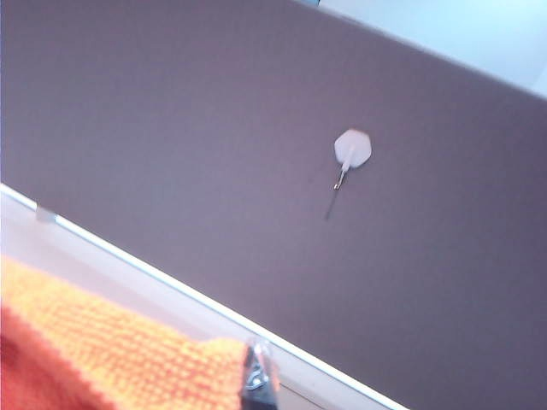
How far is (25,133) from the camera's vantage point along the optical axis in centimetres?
44.6

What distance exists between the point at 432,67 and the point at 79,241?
0.437 metres

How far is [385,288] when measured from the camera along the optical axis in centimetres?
37.0

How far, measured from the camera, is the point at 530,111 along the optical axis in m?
0.281

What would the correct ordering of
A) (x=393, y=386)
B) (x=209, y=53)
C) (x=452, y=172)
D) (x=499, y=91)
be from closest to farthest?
(x=499, y=91) → (x=452, y=172) → (x=209, y=53) → (x=393, y=386)

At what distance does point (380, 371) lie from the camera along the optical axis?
0.407m

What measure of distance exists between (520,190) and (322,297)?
0.201 metres

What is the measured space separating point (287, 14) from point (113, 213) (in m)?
0.290

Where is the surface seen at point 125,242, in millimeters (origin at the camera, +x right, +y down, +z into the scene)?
(-180, 45, 458)

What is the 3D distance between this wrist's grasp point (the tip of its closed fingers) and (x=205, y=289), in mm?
362

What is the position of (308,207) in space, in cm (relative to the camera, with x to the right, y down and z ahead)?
(2.9, 0.4, 36.6)

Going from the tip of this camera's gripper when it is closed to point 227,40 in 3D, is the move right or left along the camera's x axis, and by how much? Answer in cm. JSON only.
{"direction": "left", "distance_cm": 3.4}

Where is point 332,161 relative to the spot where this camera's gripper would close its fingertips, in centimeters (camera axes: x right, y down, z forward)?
(5.6, -7.5, 24.7)

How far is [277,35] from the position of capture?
1.049 ft

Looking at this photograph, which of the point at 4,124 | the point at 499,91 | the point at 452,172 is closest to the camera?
the point at 499,91

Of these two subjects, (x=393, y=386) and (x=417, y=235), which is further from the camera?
(x=393, y=386)

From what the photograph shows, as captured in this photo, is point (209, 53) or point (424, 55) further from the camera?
point (209, 53)

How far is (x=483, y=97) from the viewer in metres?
0.288

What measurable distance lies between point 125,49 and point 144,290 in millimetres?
262

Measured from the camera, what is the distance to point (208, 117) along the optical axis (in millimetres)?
366

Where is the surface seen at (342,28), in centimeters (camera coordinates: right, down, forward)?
(4.9, -13.6, 30.2)

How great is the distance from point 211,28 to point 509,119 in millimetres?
249

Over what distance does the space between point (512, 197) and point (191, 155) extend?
284 mm

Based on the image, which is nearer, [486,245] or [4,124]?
[486,245]

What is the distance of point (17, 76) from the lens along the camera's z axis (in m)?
0.420

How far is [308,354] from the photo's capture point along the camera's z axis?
1.434ft

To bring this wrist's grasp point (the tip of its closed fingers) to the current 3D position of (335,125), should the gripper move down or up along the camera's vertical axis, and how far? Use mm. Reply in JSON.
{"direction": "up", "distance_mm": 104}
